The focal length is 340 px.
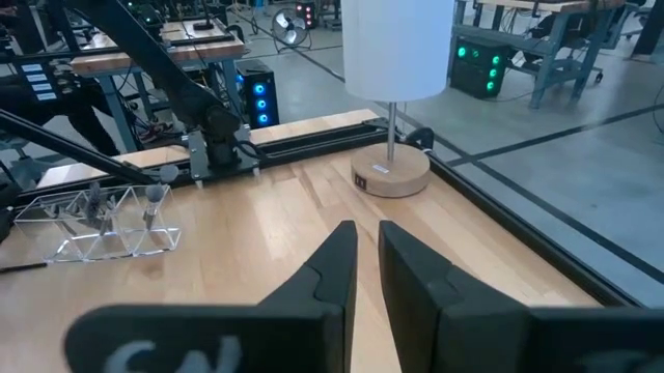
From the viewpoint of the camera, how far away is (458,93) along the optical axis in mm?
3400

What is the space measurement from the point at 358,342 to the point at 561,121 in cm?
319.8

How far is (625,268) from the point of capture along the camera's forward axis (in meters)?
1.54

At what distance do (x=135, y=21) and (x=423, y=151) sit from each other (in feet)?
1.69

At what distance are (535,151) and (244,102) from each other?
2127 mm

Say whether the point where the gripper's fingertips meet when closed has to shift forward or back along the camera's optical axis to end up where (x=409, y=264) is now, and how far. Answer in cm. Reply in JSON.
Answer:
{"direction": "back", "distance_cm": 3.3}

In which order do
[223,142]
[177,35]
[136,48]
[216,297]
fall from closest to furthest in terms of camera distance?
[216,297] < [136,48] < [223,142] < [177,35]

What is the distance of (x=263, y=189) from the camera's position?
1.986 feet

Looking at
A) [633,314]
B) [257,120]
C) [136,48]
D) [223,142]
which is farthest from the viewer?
[257,120]

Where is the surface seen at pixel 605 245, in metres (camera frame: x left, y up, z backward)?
(-1.374, -0.288, -1.665)

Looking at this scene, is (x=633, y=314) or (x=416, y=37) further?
(x=416, y=37)

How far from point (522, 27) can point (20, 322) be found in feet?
13.77

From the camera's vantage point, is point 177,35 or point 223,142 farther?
point 177,35

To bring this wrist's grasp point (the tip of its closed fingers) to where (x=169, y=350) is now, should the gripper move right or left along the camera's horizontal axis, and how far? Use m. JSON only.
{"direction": "left", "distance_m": 0.027}

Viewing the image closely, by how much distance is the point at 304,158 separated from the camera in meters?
0.69

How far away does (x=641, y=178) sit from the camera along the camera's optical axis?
2.12 metres

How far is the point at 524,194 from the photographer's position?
2022 millimetres

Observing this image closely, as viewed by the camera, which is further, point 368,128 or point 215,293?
point 368,128

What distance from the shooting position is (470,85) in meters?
3.19

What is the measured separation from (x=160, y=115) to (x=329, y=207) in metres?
2.03

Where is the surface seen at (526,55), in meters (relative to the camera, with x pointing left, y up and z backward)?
(-1.760, 1.180, -2.992)

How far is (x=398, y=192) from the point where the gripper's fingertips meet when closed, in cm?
47.0

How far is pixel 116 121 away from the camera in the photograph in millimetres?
1618

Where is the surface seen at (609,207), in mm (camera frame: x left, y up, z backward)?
(-1585, -116, -1894)

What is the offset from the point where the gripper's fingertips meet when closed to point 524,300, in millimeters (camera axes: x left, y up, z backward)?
(-220, -116, -287)

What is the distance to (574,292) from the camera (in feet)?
1.32

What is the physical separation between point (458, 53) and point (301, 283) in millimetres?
3629
